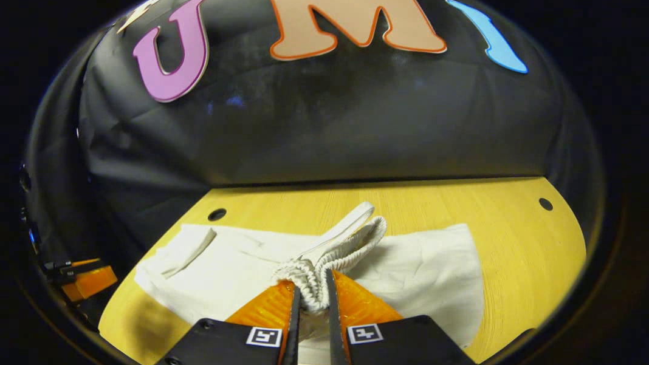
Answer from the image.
What's the z-distance of the spot at pixel x=293, y=104 from the camera? The camera is separated from the spot at pixel x=293, y=104 by 15.3 inches.
Quick one: the spot at pixel x=150, y=189 or the spot at pixel x=260, y=101, which is farther out from the camera? Of the spot at pixel x=260, y=101 and the spot at pixel x=150, y=189, the camera is farther from the spot at pixel x=150, y=189.
What's the camera's distance to the spot at pixel x=298, y=131? The spot at pixel x=298, y=131 lies at roughly 17.0 inches from the camera.
